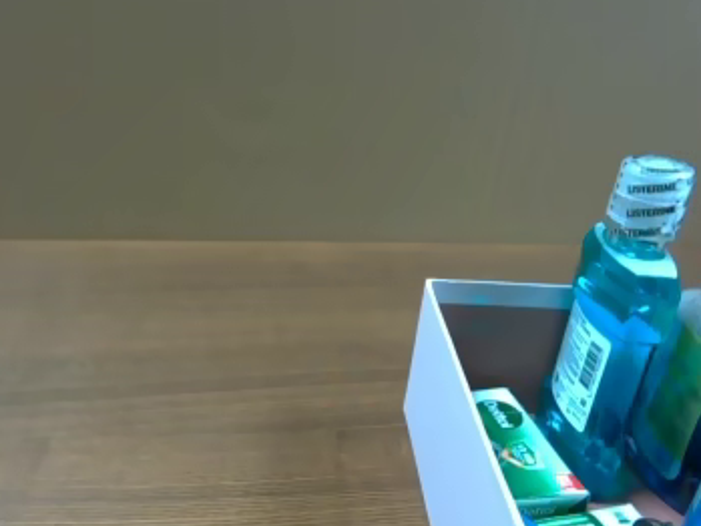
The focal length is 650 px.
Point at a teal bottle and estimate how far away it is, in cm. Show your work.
Location: (621, 326)
Endpoints: (571, 312), (666, 338)
Size in the image = √((666 - 571)² + (338 - 312)²) = 98 px
True size ≈ 4.8 cm
Distance = focal length · true size / size in the image = 650 · 4.8 / 98 = 31.8 cm
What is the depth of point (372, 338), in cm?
48.5
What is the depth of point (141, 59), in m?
0.53
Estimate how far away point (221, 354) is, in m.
0.45
